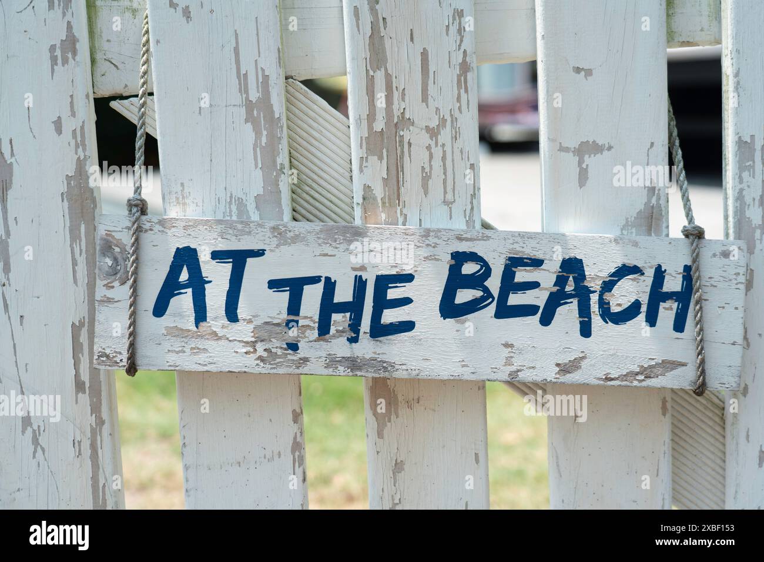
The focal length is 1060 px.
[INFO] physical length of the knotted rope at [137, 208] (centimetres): 25.5
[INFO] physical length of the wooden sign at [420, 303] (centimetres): 45.5
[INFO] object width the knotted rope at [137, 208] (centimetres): 1.3
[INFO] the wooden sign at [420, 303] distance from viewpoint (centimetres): 75.4
